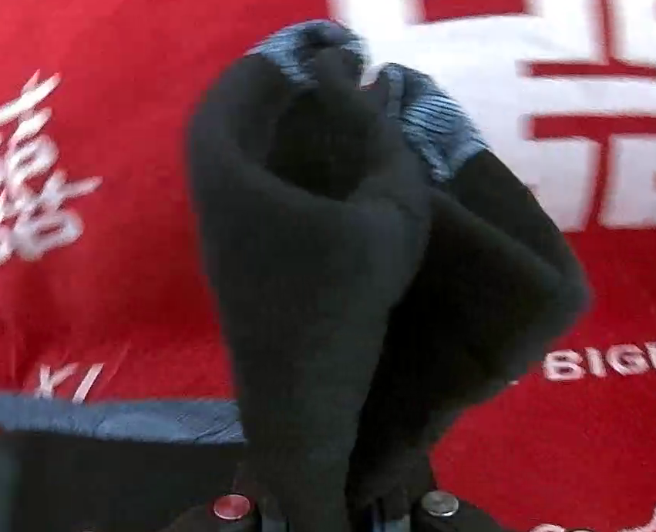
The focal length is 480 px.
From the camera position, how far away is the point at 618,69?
0.846 ft

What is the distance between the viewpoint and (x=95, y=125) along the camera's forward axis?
0.306 m

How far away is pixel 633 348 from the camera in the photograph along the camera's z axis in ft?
1.014

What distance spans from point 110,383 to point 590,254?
1.367ft

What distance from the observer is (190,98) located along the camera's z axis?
11.64 inches

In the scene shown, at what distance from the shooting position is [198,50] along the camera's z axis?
0.933 ft

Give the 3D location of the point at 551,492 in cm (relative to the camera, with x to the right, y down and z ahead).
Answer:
(13.8, 13.7, 24.4)

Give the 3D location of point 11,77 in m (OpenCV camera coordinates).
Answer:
(-0.262, -0.162, 0.309)

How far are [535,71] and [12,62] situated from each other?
1.304 feet

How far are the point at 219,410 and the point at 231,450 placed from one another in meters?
0.032

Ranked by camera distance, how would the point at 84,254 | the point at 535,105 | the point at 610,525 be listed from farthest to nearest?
the point at 84,254 > the point at 535,105 > the point at 610,525

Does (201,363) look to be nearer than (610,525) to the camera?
No

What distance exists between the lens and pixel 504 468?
0.868ft

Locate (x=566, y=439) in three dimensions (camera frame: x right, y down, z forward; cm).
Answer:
(15.8, 11.2, 26.9)

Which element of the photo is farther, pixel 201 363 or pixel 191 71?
pixel 201 363

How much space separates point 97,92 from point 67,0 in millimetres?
86

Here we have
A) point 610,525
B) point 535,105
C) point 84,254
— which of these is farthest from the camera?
point 84,254

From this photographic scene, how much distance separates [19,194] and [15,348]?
0.210 metres

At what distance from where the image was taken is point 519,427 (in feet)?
0.933

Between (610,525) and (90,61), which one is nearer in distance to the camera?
(610,525)

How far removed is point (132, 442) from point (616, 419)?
0.339 meters

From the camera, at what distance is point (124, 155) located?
1.016ft

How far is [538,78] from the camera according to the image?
0.269m
